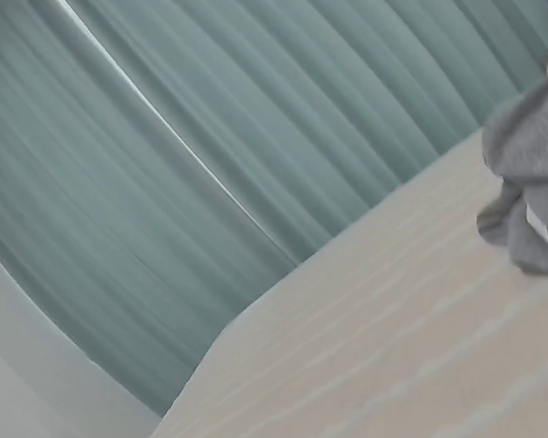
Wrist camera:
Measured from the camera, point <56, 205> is 2.0 meters away.
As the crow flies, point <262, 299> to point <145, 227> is 0.9 meters.
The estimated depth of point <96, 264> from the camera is 2.1 meters.
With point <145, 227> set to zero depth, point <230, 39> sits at -0.4 meters.
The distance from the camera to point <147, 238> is 1.9 meters.
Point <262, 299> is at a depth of 1.3 meters.
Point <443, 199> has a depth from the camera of 0.6 meters.
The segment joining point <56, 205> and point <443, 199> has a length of 2.1 meters.
